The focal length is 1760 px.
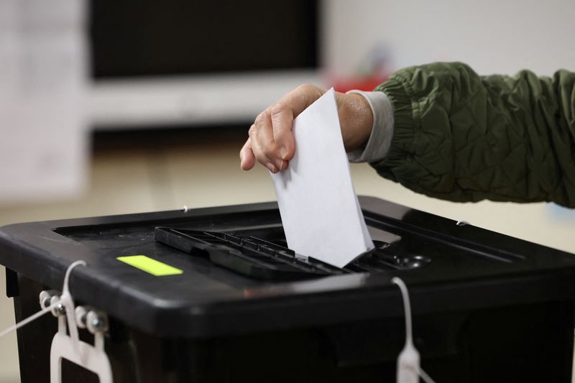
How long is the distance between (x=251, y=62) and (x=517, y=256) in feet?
14.9

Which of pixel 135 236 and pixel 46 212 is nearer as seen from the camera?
pixel 135 236

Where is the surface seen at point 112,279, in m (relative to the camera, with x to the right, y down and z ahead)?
(-0.12, 0.06, 1.19)

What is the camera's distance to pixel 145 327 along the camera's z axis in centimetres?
110

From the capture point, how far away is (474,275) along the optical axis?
1227 mm

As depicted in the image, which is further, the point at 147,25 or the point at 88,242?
the point at 147,25

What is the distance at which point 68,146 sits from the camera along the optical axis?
5051 millimetres

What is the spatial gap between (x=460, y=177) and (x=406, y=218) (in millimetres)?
236

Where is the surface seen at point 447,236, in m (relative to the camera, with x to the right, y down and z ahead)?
(0.14, 0.04, 1.55)

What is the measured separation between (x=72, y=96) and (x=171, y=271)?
3.82m

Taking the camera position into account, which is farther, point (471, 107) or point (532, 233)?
point (532, 233)

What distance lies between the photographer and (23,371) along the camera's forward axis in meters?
1.59

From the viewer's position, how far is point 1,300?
380cm

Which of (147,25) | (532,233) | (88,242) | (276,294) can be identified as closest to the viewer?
(276,294)

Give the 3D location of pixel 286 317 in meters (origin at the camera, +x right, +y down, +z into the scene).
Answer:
(0.00, 0.08, 1.10)

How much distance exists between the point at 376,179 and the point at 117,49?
3.15 ft

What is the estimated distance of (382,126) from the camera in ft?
5.92

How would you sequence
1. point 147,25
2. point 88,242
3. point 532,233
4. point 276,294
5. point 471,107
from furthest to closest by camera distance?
point 147,25 > point 532,233 > point 471,107 > point 88,242 > point 276,294

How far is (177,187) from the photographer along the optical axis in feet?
16.5

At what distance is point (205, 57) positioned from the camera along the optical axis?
577 centimetres

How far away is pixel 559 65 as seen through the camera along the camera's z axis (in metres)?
4.27

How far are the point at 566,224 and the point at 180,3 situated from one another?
1.86 m

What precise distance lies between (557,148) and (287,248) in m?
0.52
